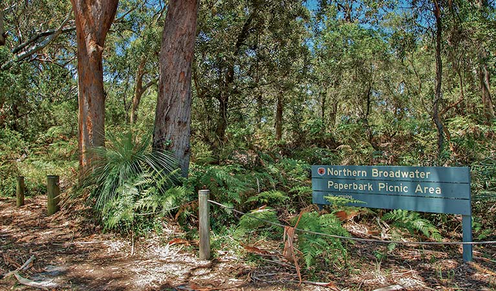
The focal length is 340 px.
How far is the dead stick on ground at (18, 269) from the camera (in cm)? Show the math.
Edges: (0, 278), (35, 257)
Actual size ≈ 48.0 cm
Apparent size = √((35 − 0)² + (278 − 257)²) = 41 px
Depth = focal length × actual size / apparent size = 340 × 48.0 / 41 = 398.0 cm
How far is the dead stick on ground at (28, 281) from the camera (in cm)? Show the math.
Edges: (13, 273), (47, 290)
Actual size ≈ 38.9 cm
Apparent size = √((47 − 13)² + (290 − 273)²) = 38 px
Depth = focal length × actual size / apparent size = 340 × 38.9 / 38 = 348.1 cm
